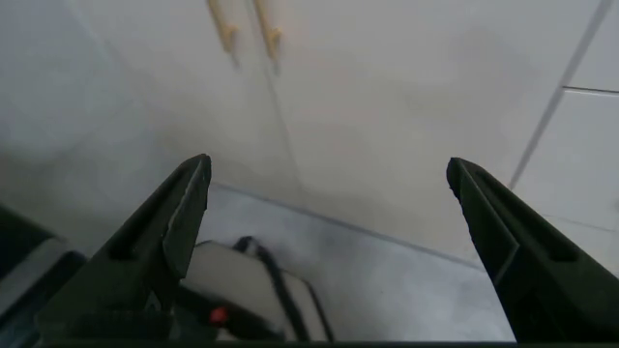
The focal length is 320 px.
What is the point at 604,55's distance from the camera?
12.07 inches

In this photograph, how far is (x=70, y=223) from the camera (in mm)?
723

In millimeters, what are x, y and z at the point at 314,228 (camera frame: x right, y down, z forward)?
(14, 150, 886)

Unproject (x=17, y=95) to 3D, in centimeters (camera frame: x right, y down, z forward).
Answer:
(-54.1, -14.9, 58.0)

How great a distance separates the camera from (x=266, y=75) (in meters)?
0.526

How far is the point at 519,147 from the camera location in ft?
1.380

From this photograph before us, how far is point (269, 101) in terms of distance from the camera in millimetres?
573

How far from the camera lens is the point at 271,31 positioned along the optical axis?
0.445 m

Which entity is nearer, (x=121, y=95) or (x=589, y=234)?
(x=589, y=234)

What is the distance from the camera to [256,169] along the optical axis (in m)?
0.805

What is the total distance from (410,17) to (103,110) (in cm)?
69.3

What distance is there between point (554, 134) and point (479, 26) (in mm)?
172

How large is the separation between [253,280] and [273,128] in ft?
0.975

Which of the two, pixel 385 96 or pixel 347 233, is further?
pixel 347 233

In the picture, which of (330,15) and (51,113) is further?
(51,113)

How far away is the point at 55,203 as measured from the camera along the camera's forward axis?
0.689 meters

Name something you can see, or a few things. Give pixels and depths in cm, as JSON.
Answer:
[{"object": "gold handles", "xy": [225, 33], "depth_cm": 47.2}]

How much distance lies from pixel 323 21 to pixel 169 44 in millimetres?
320
